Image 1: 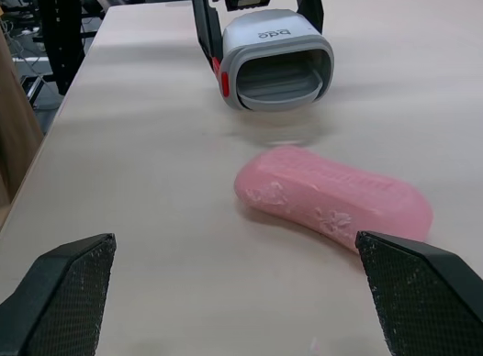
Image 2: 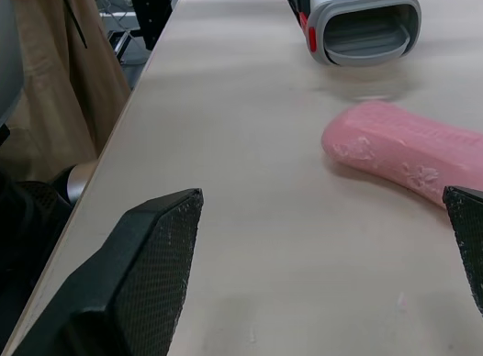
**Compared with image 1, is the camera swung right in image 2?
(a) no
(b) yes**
(a) no

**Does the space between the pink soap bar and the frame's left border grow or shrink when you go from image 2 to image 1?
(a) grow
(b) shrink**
(b) shrink

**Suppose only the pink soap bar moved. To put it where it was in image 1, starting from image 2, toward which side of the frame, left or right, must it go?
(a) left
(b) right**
(a) left

